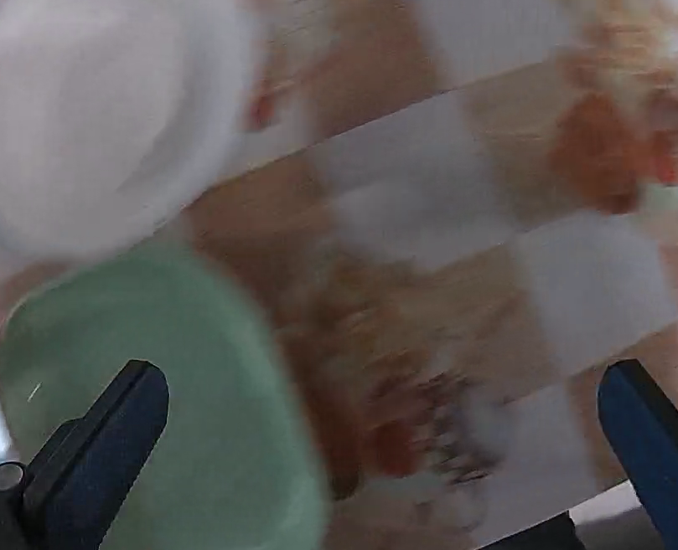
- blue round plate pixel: no blue round plate in view
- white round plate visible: true
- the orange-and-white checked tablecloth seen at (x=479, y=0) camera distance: 20.0cm
